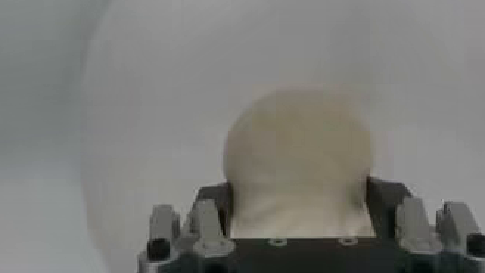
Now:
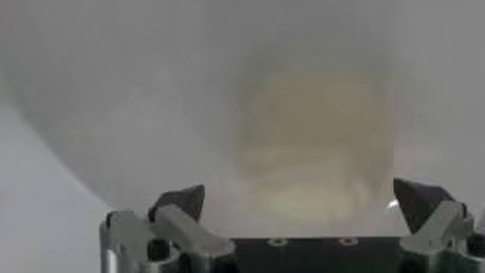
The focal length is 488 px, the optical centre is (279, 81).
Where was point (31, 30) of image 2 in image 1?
[107, 184]
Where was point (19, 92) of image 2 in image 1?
[93, 230]
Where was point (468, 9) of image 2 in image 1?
[441, 180]
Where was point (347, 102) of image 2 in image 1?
hidden
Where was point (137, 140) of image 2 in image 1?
hidden
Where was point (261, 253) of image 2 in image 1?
on the gripper
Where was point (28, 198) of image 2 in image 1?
out of view
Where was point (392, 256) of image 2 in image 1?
on the gripper
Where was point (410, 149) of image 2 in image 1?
out of view
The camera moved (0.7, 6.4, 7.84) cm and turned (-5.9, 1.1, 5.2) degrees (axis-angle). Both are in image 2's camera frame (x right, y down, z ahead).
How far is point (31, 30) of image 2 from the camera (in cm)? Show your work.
Match in image 1: (107, 184)
Lens distortion: small
Corrected for the turn = (107, 184) rotated by (5.9, -1.1, -5.2) degrees = (107, 148)
Parallax in y = 148 - 30 = 118 px
Pixels from centre = 148 - 81 = 67 px
Depth = (focal length * move down - pixels from centre * move ahead) / parallax = (488 * 6.4 - 67 * 7.84) / 118 = (3123.2 - 525.28) / 118 = 2597.92 / 118 = 22.0 cm
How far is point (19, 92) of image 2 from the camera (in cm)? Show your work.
Match in image 1: (93, 230)
Lens distortion: small
Corrected for the turn = (93, 230) rotated by (5.9, -1.1, -5.2) degrees = (99, 194)
Parallax in y = 194 - 92 = 102 px
Pixels from centre = 194 - 81 = 113 px
Depth = (focal length * move down - pixels from centre * move ahead) / parallax = (488 * 6.4 - 113 * 7.84) / 102 = (3123.2 - 885.92) / 102 = 2237.28 / 102 = 21.9 cm
